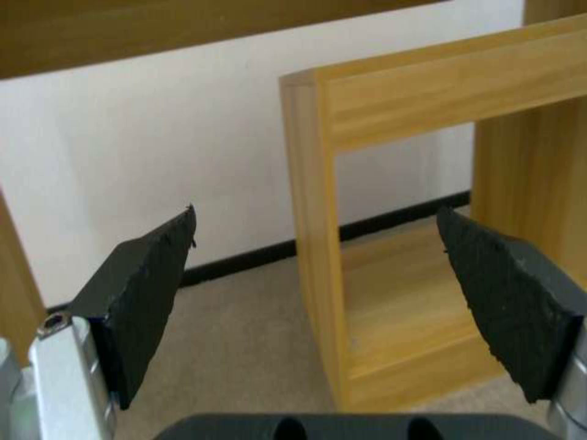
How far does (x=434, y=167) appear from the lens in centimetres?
106.8

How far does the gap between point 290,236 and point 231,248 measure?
207 millimetres

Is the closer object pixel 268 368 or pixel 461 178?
pixel 268 368

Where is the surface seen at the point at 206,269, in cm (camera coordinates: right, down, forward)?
(-30.5, 13.2, 102.6)

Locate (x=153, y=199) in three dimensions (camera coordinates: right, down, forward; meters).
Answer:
(-0.451, -0.047, 0.944)

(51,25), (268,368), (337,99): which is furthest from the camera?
(268,368)

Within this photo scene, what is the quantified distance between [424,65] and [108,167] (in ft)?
2.976

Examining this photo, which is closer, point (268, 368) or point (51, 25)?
point (51, 25)

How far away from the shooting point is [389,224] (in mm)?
1099

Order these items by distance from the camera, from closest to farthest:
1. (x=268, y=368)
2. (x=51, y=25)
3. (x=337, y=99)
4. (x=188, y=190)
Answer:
(x=337, y=99), (x=51, y=25), (x=268, y=368), (x=188, y=190)

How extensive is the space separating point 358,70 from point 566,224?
1.897 feet

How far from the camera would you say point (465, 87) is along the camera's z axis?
1.229ft

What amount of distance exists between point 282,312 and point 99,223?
0.622m

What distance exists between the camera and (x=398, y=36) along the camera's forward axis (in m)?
0.935

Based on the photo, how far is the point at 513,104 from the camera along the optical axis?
15.25 inches

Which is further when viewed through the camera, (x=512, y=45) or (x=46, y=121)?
(x=46, y=121)

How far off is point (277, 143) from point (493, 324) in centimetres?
89.7

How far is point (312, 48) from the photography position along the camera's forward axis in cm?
90.5

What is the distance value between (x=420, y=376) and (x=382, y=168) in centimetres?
62.4

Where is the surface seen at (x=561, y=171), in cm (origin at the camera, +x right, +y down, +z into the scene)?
(55.9, -7.5, 61.2)

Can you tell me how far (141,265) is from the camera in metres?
0.082

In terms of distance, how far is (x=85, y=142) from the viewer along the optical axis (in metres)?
0.876

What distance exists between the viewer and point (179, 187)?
0.947 meters
